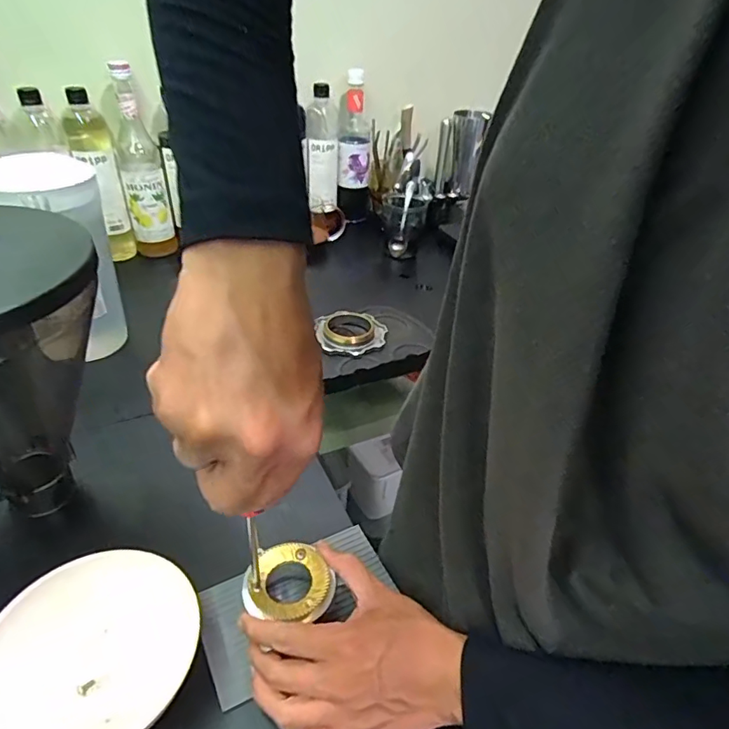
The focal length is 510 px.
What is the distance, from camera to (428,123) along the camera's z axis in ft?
3.62

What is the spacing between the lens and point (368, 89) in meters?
1.00

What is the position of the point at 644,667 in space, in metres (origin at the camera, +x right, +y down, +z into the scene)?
(0.185, 0.200, 0.330)

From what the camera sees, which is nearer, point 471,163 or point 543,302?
point 543,302

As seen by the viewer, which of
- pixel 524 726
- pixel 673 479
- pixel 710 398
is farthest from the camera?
pixel 524 726

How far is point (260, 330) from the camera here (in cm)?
22.5

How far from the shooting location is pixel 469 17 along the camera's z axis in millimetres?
1018

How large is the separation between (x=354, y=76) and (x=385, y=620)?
96.7cm

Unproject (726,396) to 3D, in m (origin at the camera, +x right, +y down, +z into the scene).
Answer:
(0.124, 0.011, 0.173)

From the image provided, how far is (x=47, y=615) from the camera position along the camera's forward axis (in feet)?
1.23

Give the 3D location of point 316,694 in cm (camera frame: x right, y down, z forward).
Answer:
(-3.3, 22.5, 34.3)

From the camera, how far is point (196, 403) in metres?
0.21

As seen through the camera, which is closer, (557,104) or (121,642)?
(557,104)

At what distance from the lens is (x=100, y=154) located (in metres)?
0.83

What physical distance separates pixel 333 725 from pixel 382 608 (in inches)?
3.18

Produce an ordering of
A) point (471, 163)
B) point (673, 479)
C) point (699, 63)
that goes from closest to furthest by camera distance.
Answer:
point (699, 63) → point (673, 479) → point (471, 163)

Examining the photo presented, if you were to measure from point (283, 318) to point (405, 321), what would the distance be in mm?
595

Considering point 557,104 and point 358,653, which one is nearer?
point 557,104

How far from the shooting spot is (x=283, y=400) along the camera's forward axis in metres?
0.23

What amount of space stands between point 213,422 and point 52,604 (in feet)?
0.94

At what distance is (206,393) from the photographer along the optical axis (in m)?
0.21

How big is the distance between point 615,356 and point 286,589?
36.0cm

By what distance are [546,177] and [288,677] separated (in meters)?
0.35
